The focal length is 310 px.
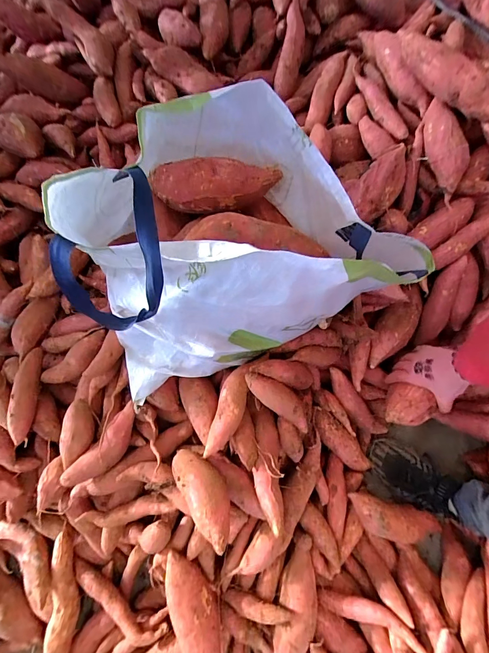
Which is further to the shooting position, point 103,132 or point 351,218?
point 103,132

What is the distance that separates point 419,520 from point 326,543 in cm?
19.4

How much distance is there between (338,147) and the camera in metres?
0.662

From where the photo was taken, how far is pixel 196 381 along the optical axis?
21.42 inches

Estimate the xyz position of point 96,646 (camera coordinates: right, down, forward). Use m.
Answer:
(-0.261, 0.563, 0.556)

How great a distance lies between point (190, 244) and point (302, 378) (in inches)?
11.80

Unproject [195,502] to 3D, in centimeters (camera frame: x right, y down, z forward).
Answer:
(-7.0, 24.7, 44.3)

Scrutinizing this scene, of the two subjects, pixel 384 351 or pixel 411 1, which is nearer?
pixel 384 351

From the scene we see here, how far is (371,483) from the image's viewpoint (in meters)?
0.659

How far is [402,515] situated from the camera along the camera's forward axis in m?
0.580

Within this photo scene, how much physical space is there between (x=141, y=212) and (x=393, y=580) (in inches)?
27.70

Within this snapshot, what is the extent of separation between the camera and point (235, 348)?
470mm

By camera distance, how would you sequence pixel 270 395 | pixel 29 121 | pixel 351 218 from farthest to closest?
1. pixel 29 121
2. pixel 270 395
3. pixel 351 218

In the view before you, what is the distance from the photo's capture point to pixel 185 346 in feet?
1.574

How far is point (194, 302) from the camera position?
397 mm

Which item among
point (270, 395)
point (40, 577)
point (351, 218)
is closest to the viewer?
point (351, 218)

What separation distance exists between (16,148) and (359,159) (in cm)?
76.8

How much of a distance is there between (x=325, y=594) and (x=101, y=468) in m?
0.443

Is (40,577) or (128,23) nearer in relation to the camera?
(40,577)

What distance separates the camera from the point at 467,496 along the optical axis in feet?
1.777

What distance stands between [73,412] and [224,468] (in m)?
0.264

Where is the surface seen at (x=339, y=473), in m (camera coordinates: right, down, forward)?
(0.183, 0.283, 0.610)

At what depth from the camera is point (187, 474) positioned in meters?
0.471
